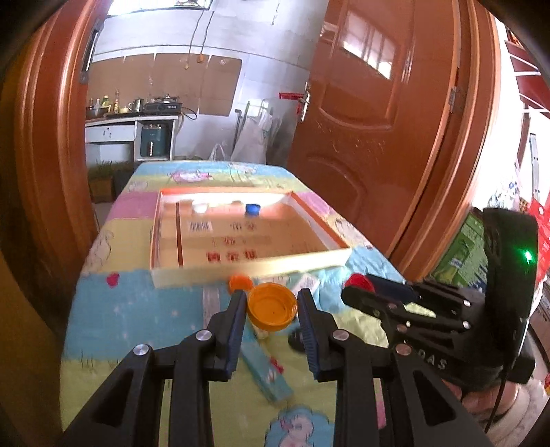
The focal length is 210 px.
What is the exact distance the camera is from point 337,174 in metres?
0.87

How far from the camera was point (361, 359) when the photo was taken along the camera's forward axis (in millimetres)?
58

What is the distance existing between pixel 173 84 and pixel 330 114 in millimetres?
1652

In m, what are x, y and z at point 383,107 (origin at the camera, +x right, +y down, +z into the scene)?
(0.405, -0.489, 0.583)

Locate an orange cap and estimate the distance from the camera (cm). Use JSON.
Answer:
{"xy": [272, 307], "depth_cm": 12.1}

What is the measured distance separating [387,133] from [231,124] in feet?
5.78

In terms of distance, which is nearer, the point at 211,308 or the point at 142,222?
the point at 211,308

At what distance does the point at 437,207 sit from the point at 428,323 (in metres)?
0.60

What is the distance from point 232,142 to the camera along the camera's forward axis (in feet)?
6.59

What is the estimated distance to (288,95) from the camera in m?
1.50

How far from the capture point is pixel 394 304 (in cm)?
13.0

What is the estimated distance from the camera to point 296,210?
467 millimetres

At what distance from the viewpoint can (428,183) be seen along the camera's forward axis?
530 millimetres

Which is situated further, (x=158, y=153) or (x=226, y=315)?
(x=158, y=153)

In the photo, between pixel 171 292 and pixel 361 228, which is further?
pixel 361 228

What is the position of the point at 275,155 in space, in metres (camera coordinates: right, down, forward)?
(0.024, -0.732, 1.716)

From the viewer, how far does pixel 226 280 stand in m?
0.26

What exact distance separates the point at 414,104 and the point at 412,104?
0.035 ft
